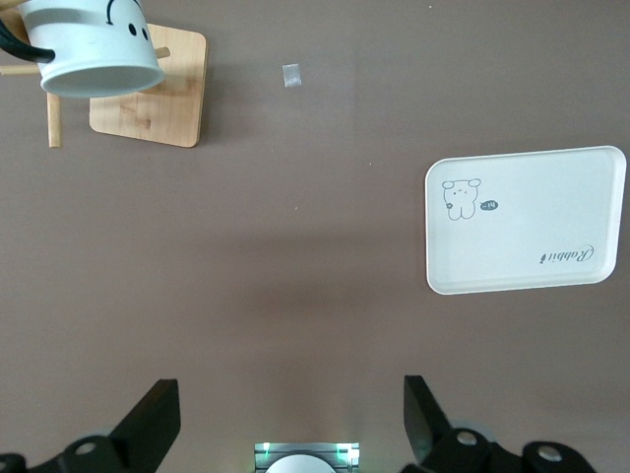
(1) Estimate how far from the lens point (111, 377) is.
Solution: 67.8 cm
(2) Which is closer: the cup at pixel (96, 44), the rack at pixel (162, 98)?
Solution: the cup
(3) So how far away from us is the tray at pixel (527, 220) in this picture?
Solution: 59.9 cm
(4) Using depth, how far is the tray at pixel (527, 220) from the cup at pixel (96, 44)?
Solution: 59.9 cm
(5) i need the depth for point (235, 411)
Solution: 69.2 cm
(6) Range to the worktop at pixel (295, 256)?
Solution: 62.0 cm
